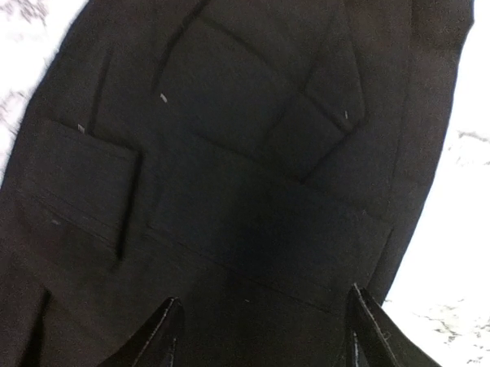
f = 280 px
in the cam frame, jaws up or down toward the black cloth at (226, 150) up
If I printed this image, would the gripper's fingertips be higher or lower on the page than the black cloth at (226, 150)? lower
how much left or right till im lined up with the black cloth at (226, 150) left by 1.4 cm
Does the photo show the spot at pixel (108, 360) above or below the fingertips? below
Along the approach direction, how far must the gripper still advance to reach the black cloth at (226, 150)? 6.7 cm
